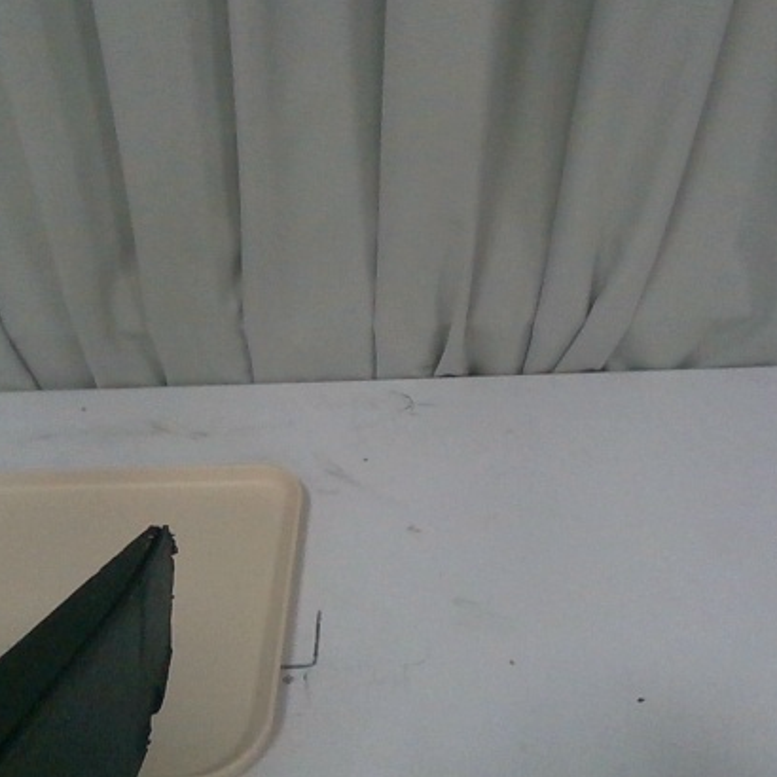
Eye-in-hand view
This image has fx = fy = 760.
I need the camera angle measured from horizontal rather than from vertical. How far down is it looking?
34 deg
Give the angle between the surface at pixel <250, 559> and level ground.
1 deg
